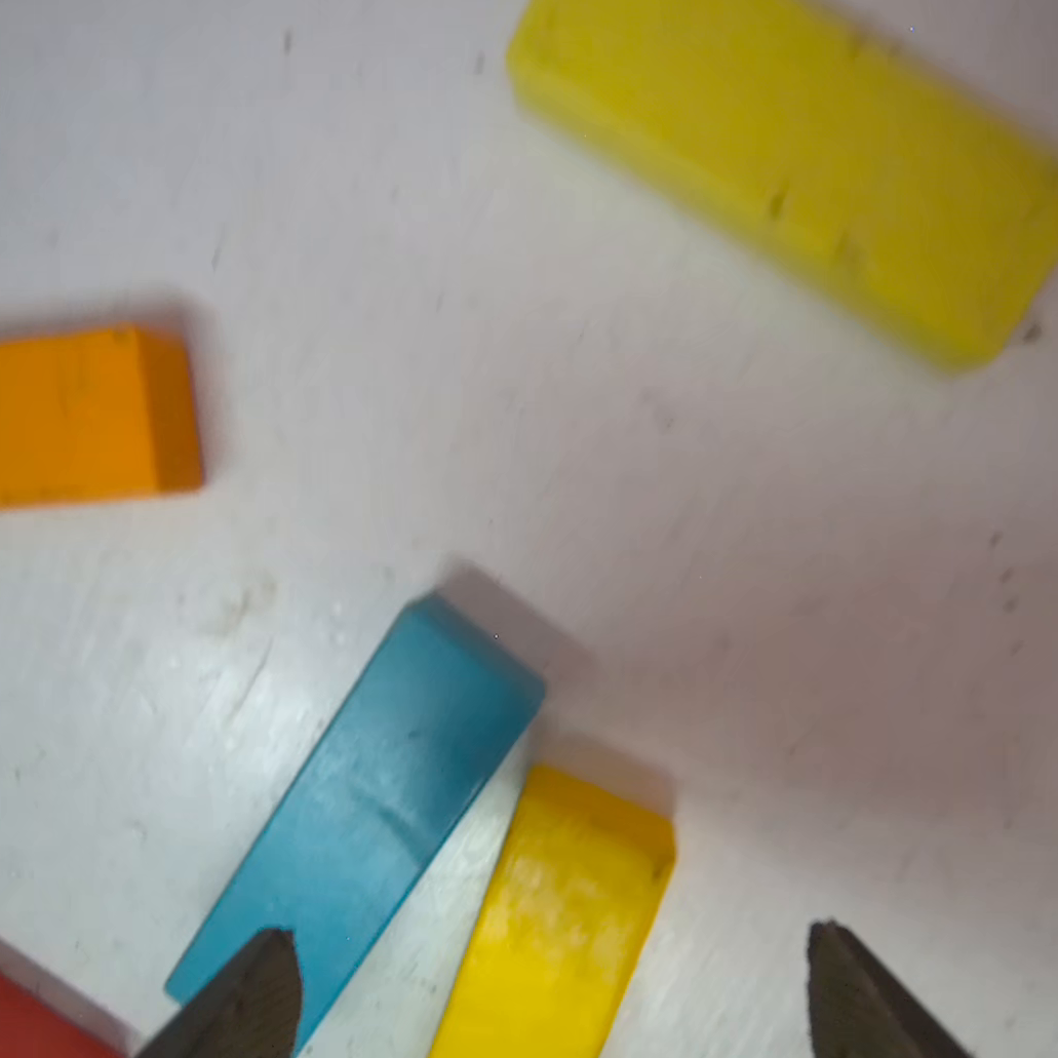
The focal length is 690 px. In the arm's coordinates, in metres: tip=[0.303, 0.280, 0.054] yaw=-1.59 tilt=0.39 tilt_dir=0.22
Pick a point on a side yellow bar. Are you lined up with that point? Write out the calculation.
Side yellow bar: at (588, 854)
Where the gripper would land: (589, 863)
Error right in the image ≈ 0.000 m
Error up in the image ≈ 0.001 m
Image right, in the arm's axes = (cos(yaw), sin(yaw)) = (cos(-1.59), sin(-1.59)) = (-0.019, -1.000)
Image up, in the arm's axes = (-sin(yaw), cos(yaw)) = (1.000, -0.019)
Move = error right * image right + error up * image up = 0.000 * (-0.019, -1.000) + 0.001 * (1.000, -0.019) = (0.001, 0.000) m
New position = tip + move = (0.303, 0.280) + (0.001, 0.000) = (0.304, 0.280) m
Length of the move = sqrt(0.001^2 + 0.000^2) = 0.001 m
Lined up (within 0.02 m)? 0.001 < 0.02, so yes
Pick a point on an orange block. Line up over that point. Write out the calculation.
Orange block: at (62, 418)
Where the gripper would land: (589, 863)
Error right in the image ≈ -0.093 m
Error up in the image ≈ 0.072 m
Image right, in the arm's axes = (cos(yaw), sin(yaw)) = (cos(-1.59), sin(-1.59)) = (-0.019, -1.000)
Image up, in the arm's axes = (-sin(yaw), cos(yaw)) = (1.000, -0.019)
Move = error right * image right + error up * image up = -0.093 * (-0.019, -1.000) + 0.072 * (1.000, -0.019) = (0.074, 0.092) m
New position = tip + move = (0.303, 0.280) + (0.074, 0.092) = (0.377, 0.372) m
Length of the move = sqrt(0.074^2 + 0.092^2) = 0.118 m
Already lined up (within 0.02 m)? 0.118 >= 0.02, so no
